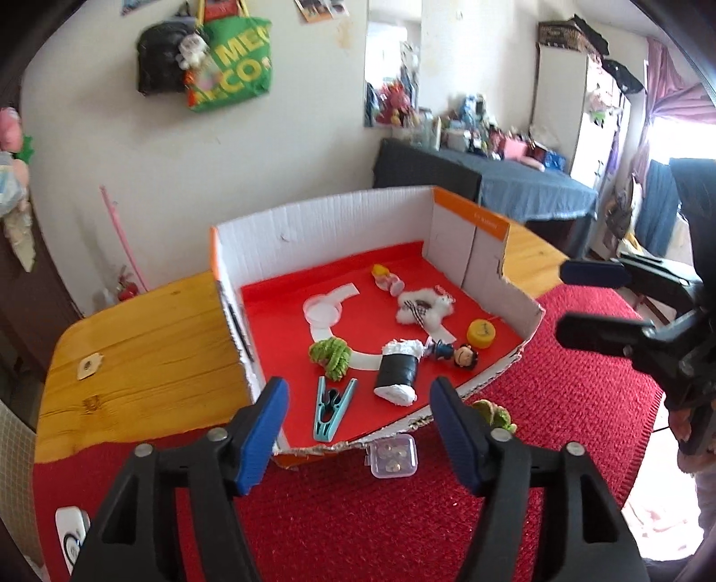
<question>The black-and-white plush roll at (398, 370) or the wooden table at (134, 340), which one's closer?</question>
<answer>The black-and-white plush roll</answer>
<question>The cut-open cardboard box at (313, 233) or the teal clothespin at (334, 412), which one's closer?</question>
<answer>The teal clothespin</answer>
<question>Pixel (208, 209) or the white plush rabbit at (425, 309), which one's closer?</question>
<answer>The white plush rabbit at (425, 309)</answer>
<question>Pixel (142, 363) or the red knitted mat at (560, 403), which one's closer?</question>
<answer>The red knitted mat at (560, 403)</answer>
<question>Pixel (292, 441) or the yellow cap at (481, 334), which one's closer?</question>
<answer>Pixel (292, 441)</answer>
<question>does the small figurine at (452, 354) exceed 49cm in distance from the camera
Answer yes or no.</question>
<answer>No</answer>
